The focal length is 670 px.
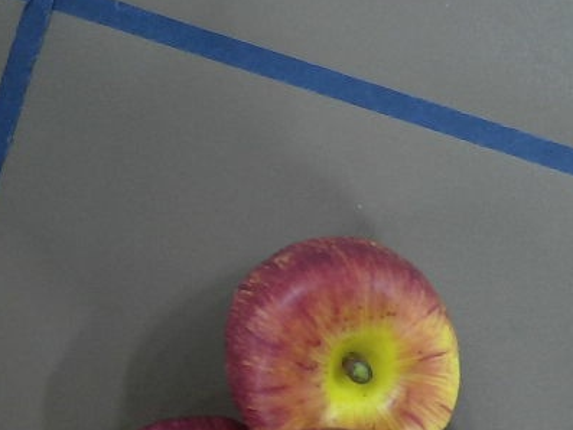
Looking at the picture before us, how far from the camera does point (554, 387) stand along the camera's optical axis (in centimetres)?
25.4

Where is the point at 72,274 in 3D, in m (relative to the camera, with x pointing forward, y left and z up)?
(0.236, 0.075, -0.021)

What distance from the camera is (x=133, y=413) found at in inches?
9.31

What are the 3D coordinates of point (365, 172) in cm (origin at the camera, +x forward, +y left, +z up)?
(24.6, -2.9, 1.6)

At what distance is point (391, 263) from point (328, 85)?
0.081 meters

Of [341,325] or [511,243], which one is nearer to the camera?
[341,325]

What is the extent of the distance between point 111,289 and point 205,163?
0.055 meters

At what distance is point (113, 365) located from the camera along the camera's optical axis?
236 mm

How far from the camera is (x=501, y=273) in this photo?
252mm

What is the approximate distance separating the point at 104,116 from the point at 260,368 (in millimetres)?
109

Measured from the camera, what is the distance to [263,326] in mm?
186

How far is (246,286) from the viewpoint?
199mm

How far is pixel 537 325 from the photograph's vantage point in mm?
253

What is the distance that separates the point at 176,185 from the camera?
9.41 inches

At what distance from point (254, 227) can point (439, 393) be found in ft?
0.290

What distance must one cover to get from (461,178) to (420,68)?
0.143ft

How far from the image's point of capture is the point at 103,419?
9.28 inches

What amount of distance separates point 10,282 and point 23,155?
0.045 m

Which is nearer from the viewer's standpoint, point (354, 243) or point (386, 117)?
point (354, 243)

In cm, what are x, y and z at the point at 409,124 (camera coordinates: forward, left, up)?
(24.8, -4.5, 3.3)
